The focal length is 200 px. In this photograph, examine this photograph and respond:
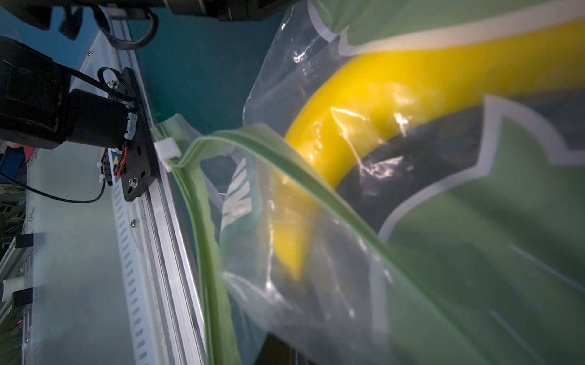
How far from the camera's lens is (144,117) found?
282mm

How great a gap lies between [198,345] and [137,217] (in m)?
0.170

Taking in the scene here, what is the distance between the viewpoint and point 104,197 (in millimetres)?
330

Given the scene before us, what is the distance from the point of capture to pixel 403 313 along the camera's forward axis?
3.27 inches

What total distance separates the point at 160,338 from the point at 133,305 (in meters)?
0.266

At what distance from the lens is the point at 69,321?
1.122ft

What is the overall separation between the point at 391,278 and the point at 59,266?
589mm

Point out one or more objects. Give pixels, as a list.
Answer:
- white slider (167,151)

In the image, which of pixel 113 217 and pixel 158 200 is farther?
pixel 113 217

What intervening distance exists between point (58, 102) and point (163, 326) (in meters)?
0.293

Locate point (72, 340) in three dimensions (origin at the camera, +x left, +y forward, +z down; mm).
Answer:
(346, 325, 245)

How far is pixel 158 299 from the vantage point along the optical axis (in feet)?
0.757

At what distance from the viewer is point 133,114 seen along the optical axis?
278 millimetres

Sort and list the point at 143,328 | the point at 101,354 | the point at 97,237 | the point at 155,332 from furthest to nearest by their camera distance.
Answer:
the point at 97,237 > the point at 101,354 > the point at 143,328 > the point at 155,332

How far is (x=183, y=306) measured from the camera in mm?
77

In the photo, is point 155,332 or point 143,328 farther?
point 143,328

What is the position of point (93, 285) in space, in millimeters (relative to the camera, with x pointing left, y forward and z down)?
(305, 315, 159)

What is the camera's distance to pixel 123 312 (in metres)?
0.264
